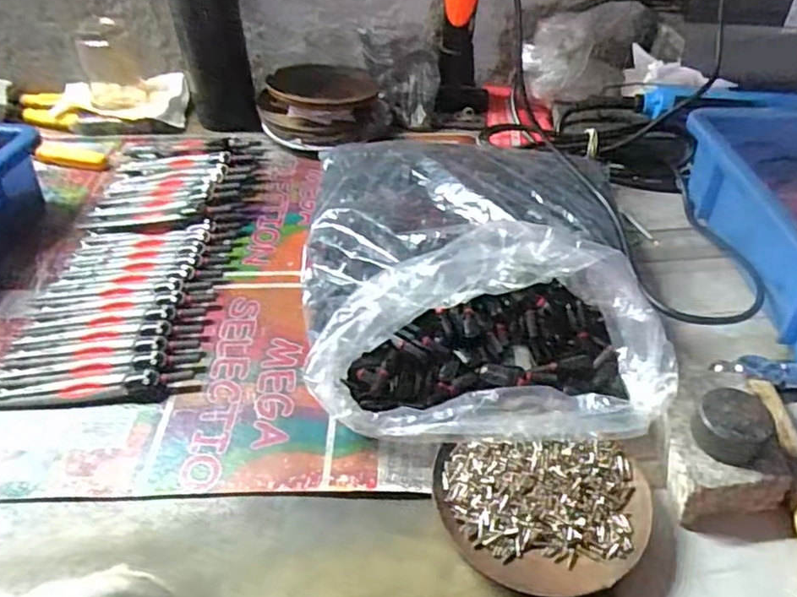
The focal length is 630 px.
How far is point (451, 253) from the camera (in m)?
0.413
